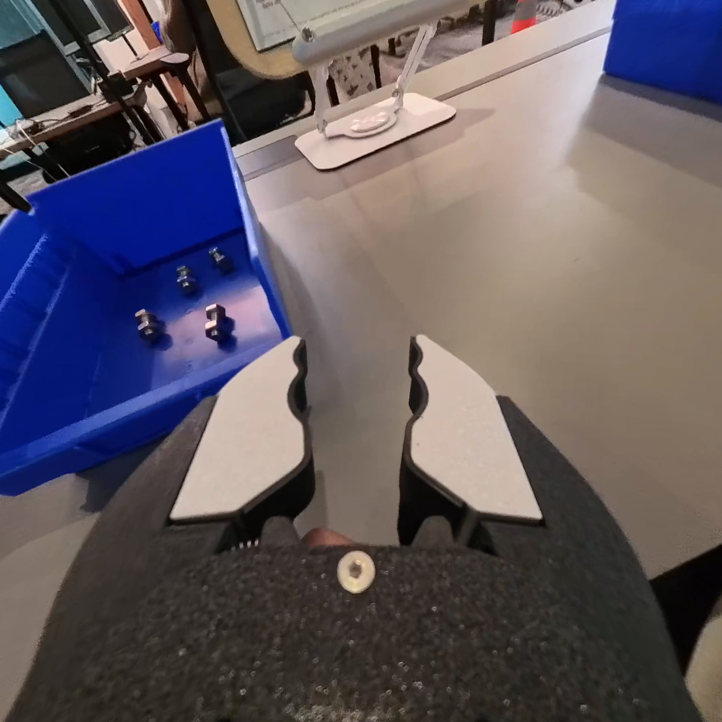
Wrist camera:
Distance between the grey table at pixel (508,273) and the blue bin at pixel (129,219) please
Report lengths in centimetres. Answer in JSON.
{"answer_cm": 40.2}
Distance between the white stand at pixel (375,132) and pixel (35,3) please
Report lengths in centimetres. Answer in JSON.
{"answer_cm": 166.2}
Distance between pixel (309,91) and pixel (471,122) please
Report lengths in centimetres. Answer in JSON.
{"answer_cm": 155.4}
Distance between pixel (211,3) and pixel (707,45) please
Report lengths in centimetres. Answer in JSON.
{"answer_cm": 47.8}
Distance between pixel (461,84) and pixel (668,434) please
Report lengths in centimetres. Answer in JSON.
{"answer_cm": 61.1}
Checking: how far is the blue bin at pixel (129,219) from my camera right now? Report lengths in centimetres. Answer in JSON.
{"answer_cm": 34.1}
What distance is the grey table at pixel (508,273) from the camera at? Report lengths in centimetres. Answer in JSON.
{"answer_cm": 24.4}
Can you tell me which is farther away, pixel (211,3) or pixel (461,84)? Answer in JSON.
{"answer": "pixel (461,84)"}
